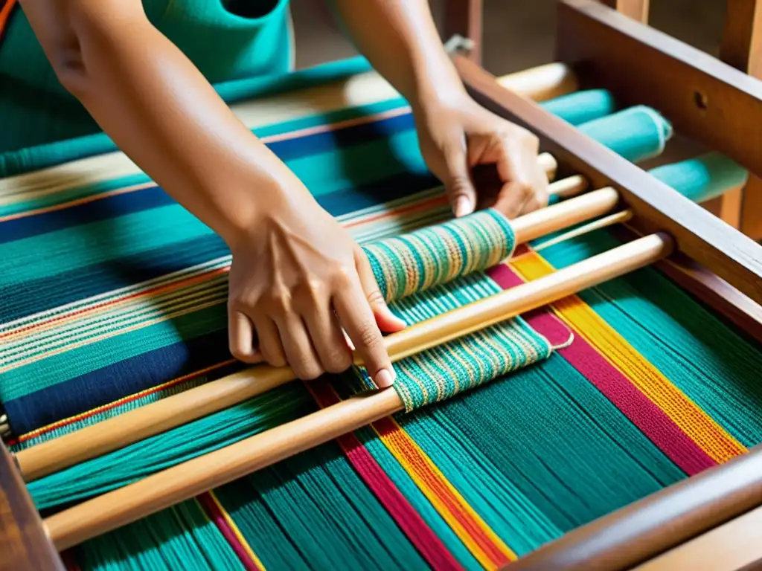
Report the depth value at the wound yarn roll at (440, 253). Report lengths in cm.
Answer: 105.4
